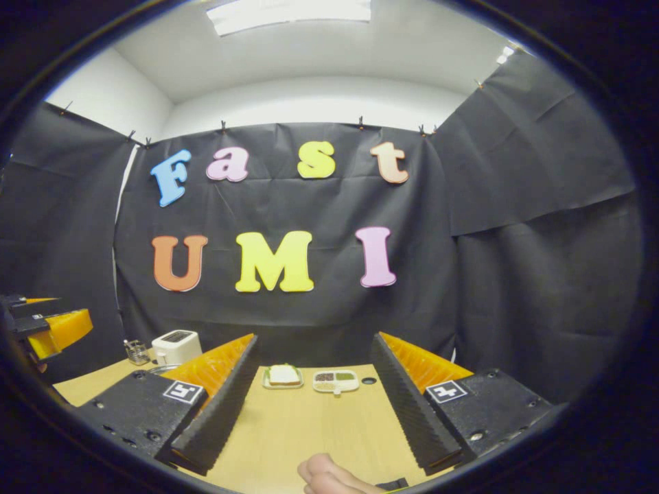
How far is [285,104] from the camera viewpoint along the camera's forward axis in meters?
1.464

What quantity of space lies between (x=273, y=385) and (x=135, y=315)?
2.687 feet

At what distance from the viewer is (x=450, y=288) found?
973 mm

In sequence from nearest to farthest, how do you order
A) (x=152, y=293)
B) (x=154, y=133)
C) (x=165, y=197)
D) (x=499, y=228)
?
(x=499, y=228), (x=152, y=293), (x=165, y=197), (x=154, y=133)

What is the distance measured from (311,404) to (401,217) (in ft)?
3.237

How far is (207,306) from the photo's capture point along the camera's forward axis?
90.3 cm

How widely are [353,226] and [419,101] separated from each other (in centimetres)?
166.0

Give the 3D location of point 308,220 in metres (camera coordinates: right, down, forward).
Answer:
(-0.102, -0.148, 1.075)

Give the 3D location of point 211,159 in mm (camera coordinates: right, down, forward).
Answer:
(-666, -581, 1050)

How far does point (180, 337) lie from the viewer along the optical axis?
0.636m

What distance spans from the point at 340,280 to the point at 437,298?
49.7 cm

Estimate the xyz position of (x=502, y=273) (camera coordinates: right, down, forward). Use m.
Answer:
(0.720, 0.115, 0.698)

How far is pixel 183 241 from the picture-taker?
923mm

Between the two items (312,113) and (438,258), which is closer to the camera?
(438,258)

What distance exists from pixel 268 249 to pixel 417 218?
2.540 feet

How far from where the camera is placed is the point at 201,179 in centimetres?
101.0

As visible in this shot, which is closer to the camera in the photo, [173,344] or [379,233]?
[173,344]

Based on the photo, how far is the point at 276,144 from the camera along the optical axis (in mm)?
1144

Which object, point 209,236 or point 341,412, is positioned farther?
point 209,236

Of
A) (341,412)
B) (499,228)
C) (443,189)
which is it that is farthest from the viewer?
(443,189)

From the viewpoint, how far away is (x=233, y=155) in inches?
42.58

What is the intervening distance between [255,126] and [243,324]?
1317 millimetres

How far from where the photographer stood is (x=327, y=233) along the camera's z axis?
1.062 meters
